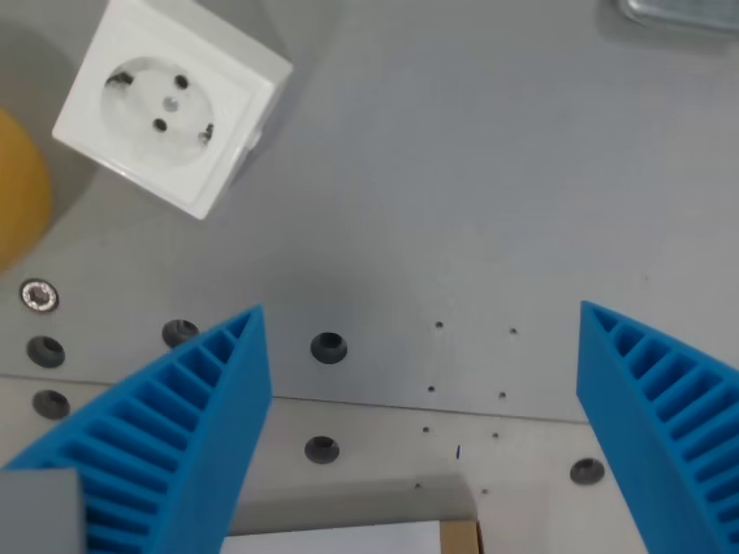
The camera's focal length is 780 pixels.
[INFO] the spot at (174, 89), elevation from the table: 3.2 cm
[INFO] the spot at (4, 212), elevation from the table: 4.4 cm
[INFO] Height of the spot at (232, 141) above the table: 4.8 cm
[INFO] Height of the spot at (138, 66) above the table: 3.8 cm
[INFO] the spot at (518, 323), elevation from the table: 0.0 cm
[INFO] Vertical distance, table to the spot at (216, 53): 4.6 cm
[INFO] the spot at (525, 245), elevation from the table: 0.0 cm
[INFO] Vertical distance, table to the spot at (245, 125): 4.7 cm
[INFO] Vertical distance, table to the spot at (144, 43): 4.8 cm
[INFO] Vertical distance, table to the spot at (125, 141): 4.6 cm
